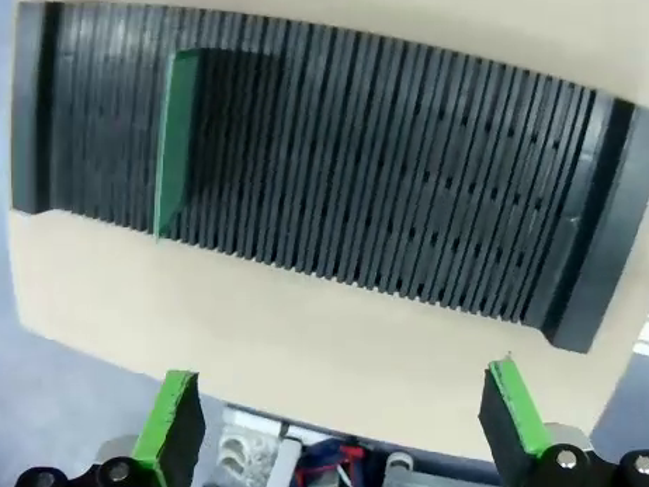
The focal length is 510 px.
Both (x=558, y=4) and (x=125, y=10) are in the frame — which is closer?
(x=558, y=4)

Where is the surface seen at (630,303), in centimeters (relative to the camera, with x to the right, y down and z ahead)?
(24.1, 4.9, 35.2)

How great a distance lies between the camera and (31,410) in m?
1.918

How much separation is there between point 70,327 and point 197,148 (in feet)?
0.845

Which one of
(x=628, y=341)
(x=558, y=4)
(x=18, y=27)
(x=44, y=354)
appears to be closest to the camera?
(x=558, y=4)

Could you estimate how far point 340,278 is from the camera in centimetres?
37.2

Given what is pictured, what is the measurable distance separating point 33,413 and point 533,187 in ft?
7.534

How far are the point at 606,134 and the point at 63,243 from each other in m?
0.459

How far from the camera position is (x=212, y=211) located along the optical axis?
37.6 cm

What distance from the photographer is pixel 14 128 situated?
1.170 ft

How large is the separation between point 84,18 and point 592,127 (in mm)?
376

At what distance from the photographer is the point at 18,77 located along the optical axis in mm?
342

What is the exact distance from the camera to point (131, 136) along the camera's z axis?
0.366 meters

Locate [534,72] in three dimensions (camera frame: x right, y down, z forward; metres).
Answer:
(0.133, -0.109, 0.293)

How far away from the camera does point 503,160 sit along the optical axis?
0.318 meters

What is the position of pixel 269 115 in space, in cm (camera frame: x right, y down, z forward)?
(-3.8, -8.7, 33.9)

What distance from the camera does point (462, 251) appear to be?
0.344 meters

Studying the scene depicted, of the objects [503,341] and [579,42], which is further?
[503,341]

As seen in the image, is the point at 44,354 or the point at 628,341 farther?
the point at 44,354

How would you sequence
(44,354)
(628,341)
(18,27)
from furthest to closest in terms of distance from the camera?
(44,354), (628,341), (18,27)

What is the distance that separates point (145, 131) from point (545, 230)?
0.297 m

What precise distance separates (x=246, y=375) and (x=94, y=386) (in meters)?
1.579

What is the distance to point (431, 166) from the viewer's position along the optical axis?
33.1cm
